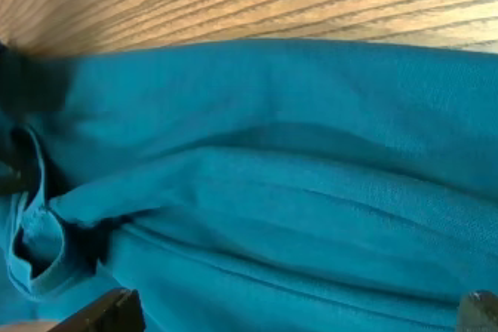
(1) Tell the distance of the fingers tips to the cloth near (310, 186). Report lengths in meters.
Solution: approximately 0.145 meters
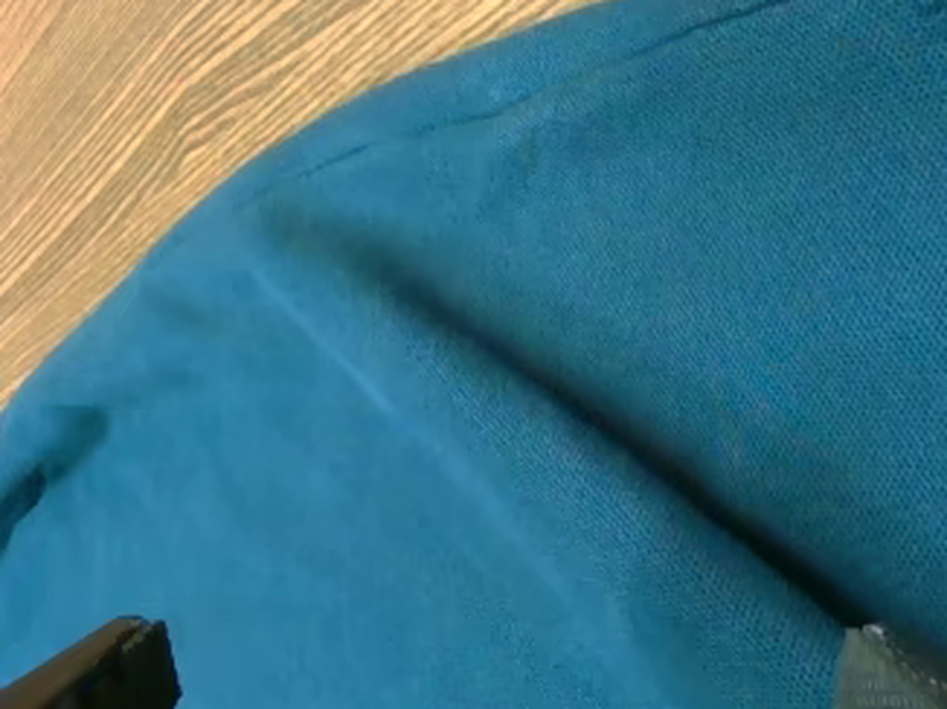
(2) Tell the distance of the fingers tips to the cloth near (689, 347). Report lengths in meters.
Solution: approximately 0.088 meters
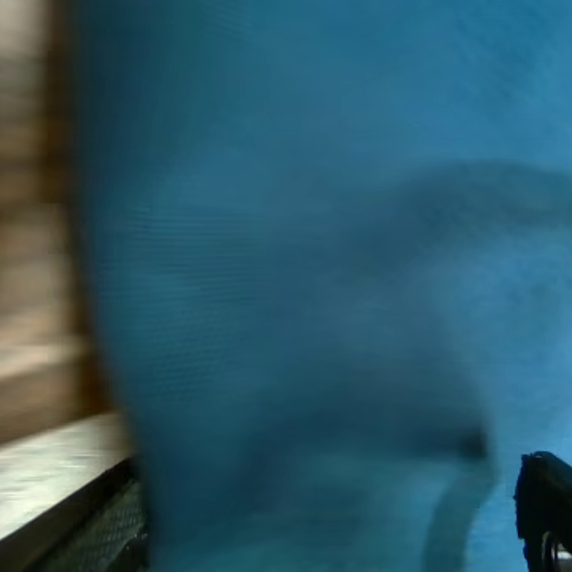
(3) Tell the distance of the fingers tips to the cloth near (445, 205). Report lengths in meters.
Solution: approximately 0.056 meters
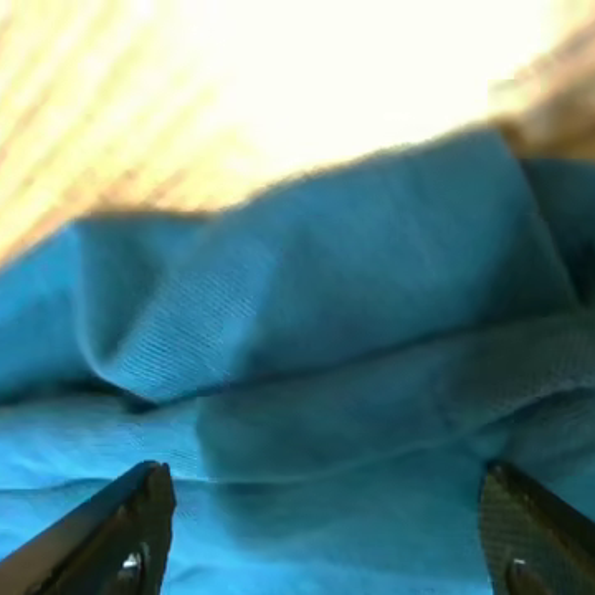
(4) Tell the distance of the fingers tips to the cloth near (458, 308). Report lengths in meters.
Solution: approximately 0.045 meters
